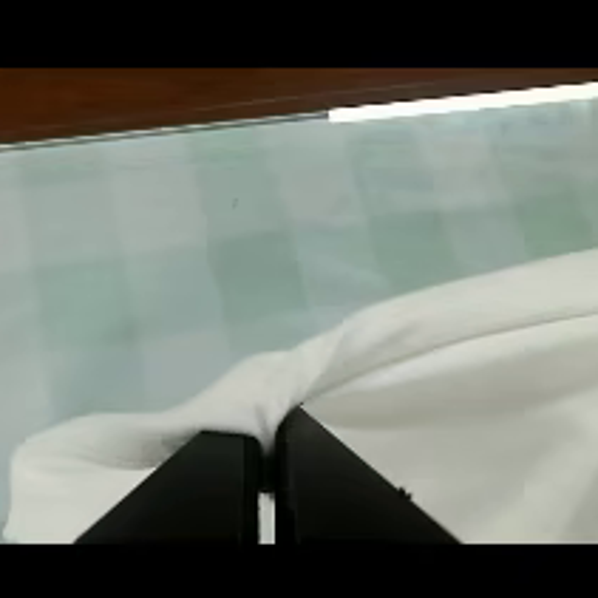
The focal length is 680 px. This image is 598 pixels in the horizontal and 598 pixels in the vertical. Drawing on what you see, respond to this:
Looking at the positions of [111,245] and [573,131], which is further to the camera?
[573,131]

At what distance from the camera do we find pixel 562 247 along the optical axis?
0.345 metres

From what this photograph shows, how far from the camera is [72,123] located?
311mm

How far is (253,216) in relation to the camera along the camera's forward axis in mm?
315

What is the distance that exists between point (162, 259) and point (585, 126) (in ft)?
0.776

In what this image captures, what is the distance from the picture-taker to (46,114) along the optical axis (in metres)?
0.309

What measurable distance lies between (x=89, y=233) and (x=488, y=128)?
20.8 centimetres

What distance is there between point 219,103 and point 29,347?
0.146 metres

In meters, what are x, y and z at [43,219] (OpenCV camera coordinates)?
(-0.111, -0.035, 0.294)

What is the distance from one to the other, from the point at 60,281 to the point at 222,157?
9.5 cm

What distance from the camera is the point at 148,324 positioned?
0.289m

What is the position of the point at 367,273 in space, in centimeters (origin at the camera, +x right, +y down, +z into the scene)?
(3.2, -1.2, 31.8)

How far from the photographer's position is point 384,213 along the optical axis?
330 millimetres

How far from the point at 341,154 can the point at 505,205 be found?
8.7 cm

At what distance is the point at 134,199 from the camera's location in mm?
305

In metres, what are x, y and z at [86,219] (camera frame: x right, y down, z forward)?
(-0.093, -0.035, 0.298)

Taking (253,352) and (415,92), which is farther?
(415,92)

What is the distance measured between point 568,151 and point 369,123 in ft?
0.356

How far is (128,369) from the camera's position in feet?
0.923

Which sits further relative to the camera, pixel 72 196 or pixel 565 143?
pixel 565 143

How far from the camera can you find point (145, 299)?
29.2cm
